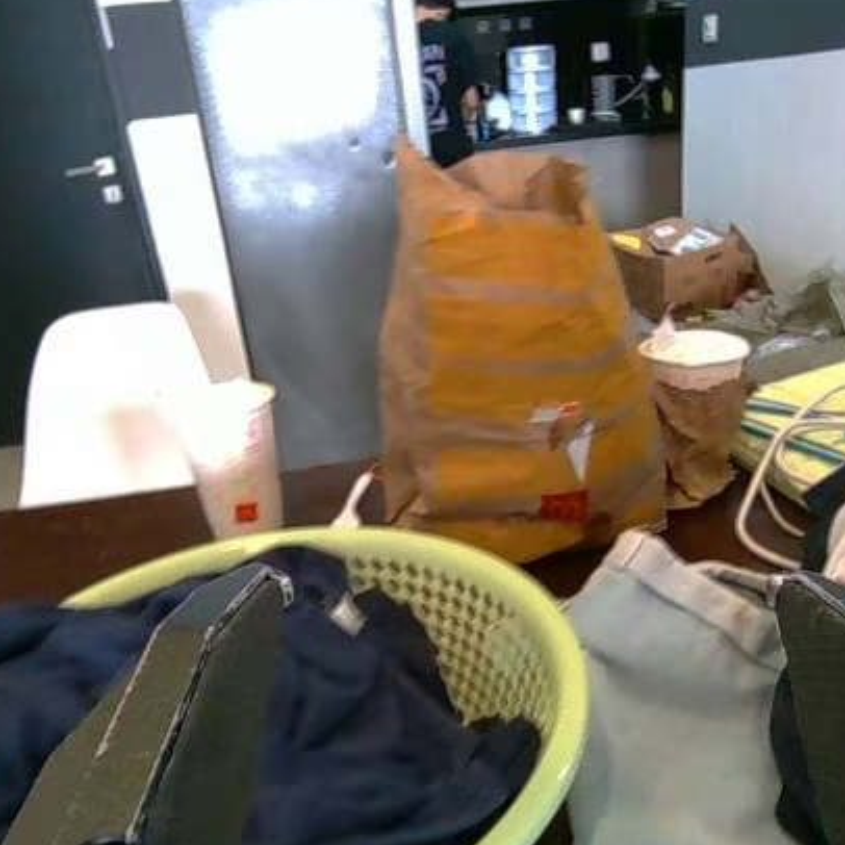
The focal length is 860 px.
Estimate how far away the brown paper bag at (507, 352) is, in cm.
60.7
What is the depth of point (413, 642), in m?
0.497
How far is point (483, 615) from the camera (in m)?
0.493
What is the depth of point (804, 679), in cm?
10.5
